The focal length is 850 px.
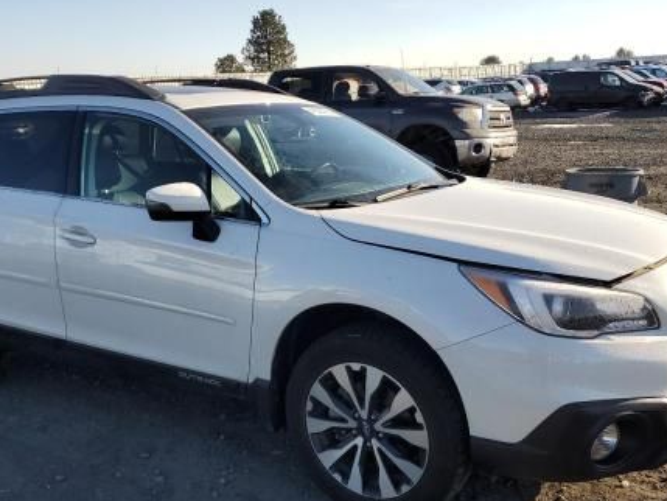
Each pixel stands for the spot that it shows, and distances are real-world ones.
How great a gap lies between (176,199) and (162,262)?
426mm

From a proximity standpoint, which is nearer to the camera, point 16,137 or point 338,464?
point 338,464

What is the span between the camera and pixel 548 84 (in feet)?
123

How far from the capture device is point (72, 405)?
493cm

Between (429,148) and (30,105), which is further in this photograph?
(429,148)

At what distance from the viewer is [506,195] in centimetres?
434

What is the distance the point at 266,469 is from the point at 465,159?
9.48m

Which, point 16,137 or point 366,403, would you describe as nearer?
point 366,403

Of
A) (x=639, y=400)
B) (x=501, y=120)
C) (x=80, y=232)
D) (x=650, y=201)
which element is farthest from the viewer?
(x=501, y=120)

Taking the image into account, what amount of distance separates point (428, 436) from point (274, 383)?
0.78 metres

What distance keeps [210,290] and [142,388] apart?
63.4 inches

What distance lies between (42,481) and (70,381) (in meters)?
1.41

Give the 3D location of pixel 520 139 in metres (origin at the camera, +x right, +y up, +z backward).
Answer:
(5.12, 3.05, -23.97)

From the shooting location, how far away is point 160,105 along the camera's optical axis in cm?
425

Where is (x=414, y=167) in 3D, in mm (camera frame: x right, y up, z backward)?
(441, 454, -4737)

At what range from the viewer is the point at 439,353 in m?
3.22

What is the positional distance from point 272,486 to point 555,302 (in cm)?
162

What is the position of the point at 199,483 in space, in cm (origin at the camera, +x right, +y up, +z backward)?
(-63, -109, -395)

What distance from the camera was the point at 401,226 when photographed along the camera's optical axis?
3484 mm

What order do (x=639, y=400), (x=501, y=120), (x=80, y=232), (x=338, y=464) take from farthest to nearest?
(x=501, y=120) > (x=80, y=232) > (x=338, y=464) > (x=639, y=400)

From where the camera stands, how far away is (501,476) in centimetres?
396

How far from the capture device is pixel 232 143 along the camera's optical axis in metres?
4.10

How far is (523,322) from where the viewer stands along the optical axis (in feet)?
10.1
